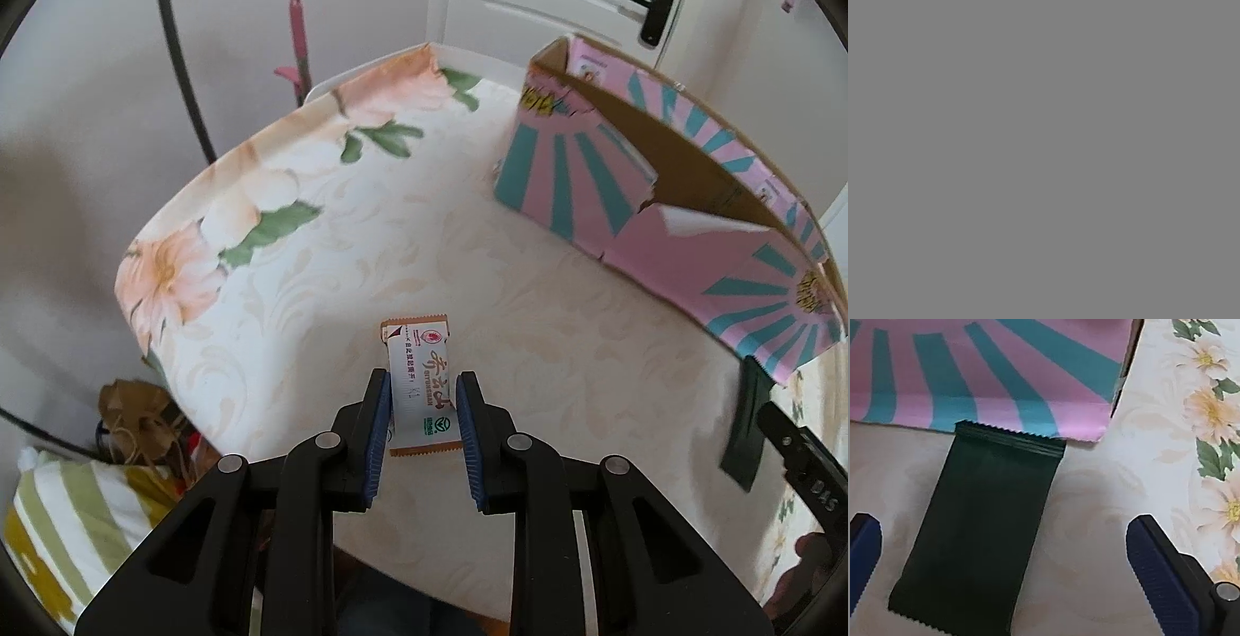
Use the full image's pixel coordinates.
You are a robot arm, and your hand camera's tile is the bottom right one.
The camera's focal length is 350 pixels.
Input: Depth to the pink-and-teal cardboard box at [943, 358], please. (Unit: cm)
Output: Roughly 12.5 cm
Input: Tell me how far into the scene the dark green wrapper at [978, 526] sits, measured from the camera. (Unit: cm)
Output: Roughly 14.2 cm
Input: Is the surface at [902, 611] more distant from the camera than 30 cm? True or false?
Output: False
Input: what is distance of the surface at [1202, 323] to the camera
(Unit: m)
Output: Roughly 0.208 m
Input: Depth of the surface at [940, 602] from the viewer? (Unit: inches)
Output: Roughly 5.1 in
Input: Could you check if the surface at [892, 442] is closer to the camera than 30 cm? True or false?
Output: True
